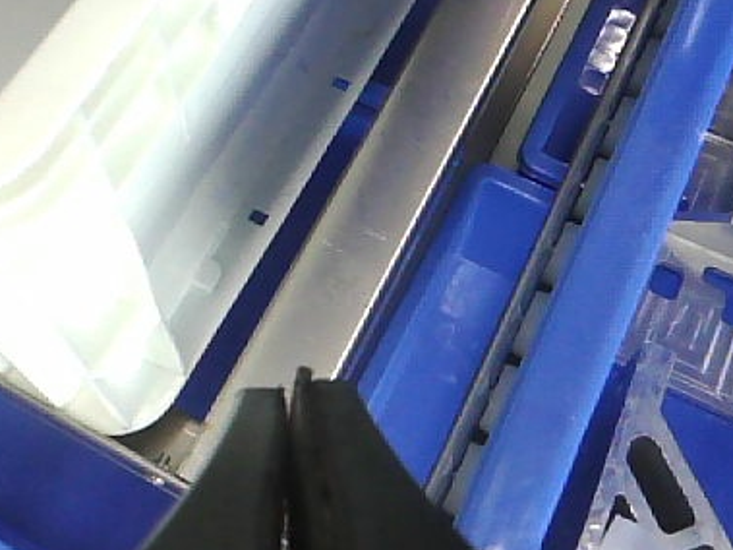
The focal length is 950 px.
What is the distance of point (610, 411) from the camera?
1.294 ft

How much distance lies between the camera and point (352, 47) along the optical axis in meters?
0.40

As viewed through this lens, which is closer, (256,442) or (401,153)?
(256,442)

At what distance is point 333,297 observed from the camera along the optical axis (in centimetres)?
36.3

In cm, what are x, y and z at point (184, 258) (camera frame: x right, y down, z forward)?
(-6.4, -0.6, 33.3)

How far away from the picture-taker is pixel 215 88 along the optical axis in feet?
0.89

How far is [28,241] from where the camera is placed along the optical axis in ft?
0.68

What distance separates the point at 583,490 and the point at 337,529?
0.32 metres

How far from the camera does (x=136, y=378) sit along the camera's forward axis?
31.5cm

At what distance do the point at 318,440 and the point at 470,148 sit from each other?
1.048 ft

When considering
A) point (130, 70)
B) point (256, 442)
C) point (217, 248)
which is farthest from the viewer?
point (217, 248)

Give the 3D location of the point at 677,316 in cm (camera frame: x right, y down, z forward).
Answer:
(12.5, 1.6, 40.2)

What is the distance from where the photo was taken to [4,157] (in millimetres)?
179

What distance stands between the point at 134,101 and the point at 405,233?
0.575ft

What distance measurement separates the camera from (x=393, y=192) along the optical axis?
373mm

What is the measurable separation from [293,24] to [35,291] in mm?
132

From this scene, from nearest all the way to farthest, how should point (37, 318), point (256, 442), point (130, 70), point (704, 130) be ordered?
point (256, 442) → point (130, 70) → point (37, 318) → point (704, 130)

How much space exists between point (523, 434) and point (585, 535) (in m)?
0.14

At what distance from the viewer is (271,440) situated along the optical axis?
102 mm

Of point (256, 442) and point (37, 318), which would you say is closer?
point (256, 442)

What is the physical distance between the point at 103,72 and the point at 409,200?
199 mm

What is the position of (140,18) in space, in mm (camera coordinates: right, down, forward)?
(-47, -53, 192)

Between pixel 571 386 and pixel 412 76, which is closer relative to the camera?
pixel 571 386
